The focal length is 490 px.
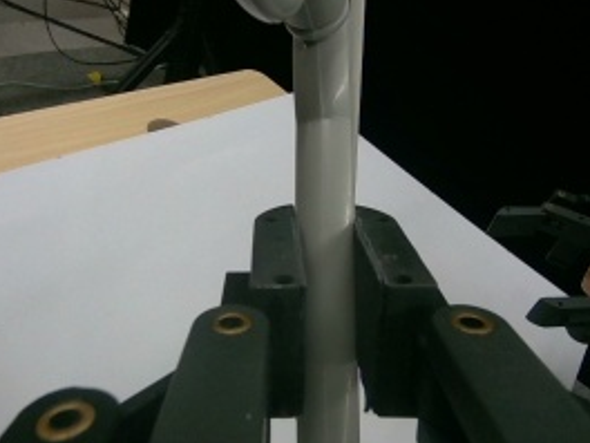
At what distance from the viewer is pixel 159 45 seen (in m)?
1.52

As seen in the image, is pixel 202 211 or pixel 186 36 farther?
pixel 186 36

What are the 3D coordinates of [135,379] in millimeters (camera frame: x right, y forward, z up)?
(-114, 344, -112)

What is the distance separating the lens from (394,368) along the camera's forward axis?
0.264 feet

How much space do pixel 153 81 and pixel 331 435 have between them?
5.569ft

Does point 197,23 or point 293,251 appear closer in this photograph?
point 293,251

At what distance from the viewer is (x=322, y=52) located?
9.8cm

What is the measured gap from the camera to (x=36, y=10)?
1.81m

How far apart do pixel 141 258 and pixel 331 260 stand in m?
0.35

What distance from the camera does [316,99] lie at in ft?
0.33

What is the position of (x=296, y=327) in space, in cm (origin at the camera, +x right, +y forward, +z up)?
(0.0, 7.9, -1.7)

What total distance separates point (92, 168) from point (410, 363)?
0.45 m

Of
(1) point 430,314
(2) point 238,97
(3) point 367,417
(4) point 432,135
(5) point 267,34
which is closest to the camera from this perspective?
(1) point 430,314

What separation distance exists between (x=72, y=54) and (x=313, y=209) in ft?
6.20

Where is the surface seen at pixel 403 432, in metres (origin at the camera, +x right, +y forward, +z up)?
(0.087, 0.396, -0.171)

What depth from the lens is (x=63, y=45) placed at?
1.72 metres

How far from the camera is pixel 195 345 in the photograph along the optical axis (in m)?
0.07

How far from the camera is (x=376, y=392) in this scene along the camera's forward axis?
82 millimetres

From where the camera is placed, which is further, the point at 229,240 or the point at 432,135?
the point at 432,135

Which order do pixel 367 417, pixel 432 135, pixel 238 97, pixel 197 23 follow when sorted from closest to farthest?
pixel 367 417, pixel 238 97, pixel 432 135, pixel 197 23

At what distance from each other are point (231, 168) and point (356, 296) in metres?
0.46

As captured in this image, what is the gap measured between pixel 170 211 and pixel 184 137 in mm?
123

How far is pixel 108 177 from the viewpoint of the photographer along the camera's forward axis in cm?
46.7
